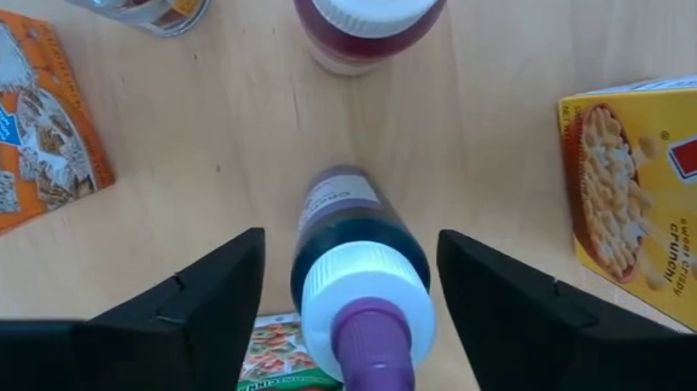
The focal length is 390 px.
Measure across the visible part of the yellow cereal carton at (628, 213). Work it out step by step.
Physical span ≈ 7.3 cm
Edges: (628, 86), (628, 290)
Apparent span = 290 − 86 = 204 px
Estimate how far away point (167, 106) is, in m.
0.165
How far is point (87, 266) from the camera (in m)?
0.180
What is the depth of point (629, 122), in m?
0.123
